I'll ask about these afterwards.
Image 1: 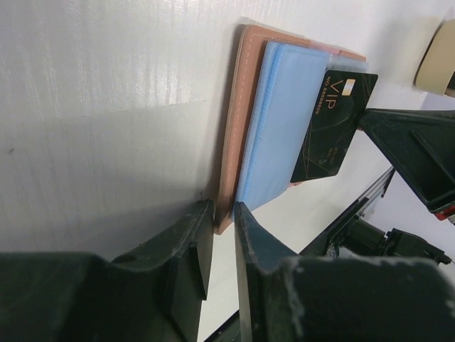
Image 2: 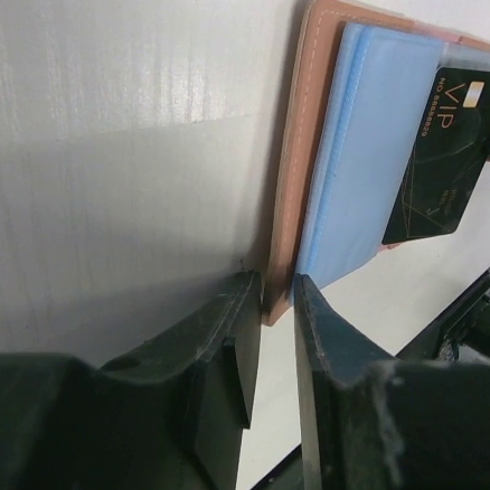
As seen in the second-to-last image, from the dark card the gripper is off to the left.
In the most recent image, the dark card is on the right.
